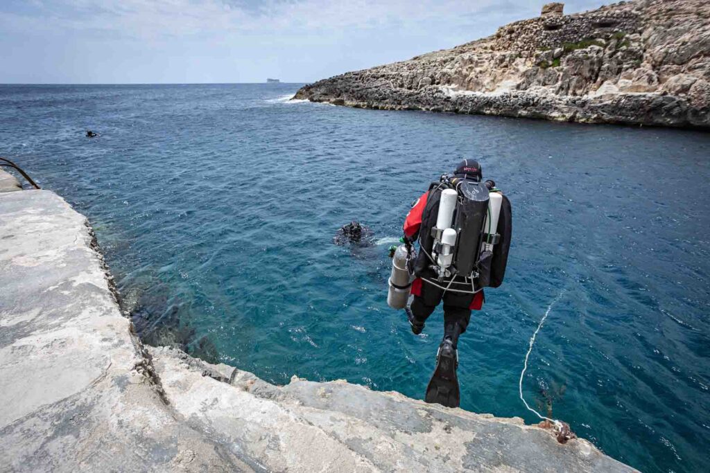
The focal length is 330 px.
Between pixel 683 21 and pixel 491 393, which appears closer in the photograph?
pixel 491 393

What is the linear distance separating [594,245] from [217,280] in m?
12.1

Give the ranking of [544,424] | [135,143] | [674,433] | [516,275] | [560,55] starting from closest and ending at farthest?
[544,424] → [674,433] → [516,275] → [135,143] → [560,55]

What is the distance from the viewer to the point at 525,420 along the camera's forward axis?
18.5ft

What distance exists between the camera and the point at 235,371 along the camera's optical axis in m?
5.21

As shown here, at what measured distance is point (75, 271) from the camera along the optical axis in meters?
6.18

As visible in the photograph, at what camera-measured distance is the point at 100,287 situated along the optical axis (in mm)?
5789

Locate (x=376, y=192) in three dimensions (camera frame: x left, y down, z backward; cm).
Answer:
(-107, -224, -1684)

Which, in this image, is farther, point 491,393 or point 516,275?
point 516,275

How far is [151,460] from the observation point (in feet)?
9.80

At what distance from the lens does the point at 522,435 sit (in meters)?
3.75

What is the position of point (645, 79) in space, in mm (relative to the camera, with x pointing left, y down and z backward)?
(-30193, -16377, -34688)

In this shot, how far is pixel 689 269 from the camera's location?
963 cm

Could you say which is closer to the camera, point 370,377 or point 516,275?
point 370,377

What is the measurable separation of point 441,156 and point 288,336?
20.0 meters

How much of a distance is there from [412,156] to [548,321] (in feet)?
60.3

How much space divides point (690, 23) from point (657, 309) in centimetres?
4421

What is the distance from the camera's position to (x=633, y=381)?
618cm

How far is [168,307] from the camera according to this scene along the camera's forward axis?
8.59 m

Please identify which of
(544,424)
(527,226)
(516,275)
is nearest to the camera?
(544,424)

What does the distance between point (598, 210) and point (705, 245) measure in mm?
3535

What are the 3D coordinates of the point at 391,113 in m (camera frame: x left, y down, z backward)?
(-5.57, -18.79, -51.03)

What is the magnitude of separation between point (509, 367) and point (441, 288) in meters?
3.43
